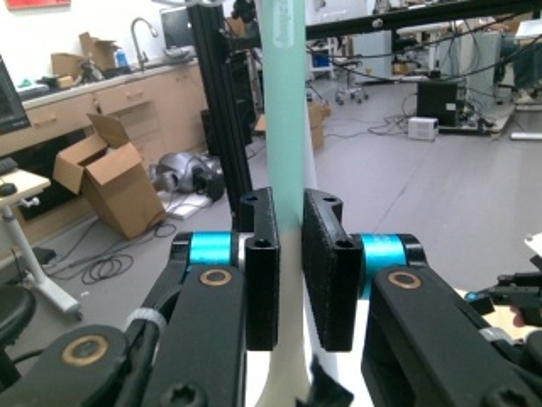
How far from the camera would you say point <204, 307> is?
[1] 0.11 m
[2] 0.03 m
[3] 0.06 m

[3] 0.06 m

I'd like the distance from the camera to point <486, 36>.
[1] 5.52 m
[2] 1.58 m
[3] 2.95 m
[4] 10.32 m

[3] 2.95 m

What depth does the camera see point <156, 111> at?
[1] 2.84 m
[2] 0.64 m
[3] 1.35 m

[1] 2.84 m

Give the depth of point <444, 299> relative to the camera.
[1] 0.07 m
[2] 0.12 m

[1] 0.07 m

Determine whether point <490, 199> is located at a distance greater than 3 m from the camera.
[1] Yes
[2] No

[2] No

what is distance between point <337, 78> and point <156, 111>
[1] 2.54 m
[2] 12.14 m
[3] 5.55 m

[1] 2.54 m

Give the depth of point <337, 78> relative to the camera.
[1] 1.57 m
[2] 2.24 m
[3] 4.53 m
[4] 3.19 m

[3] 4.53 m

